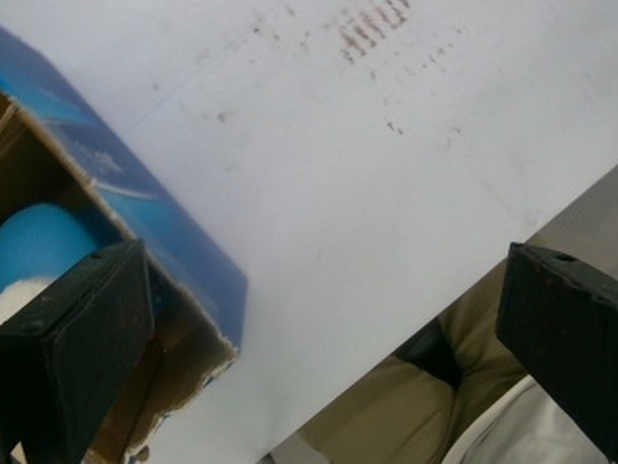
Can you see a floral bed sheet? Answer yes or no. No.
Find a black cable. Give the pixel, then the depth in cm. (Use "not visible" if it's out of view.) not visible
Could you estimate how far the spot at (595, 53) is from the camera? 40.1 centimeters.
Let me know the depth of the spot at (578, 93). 40.2 centimeters.
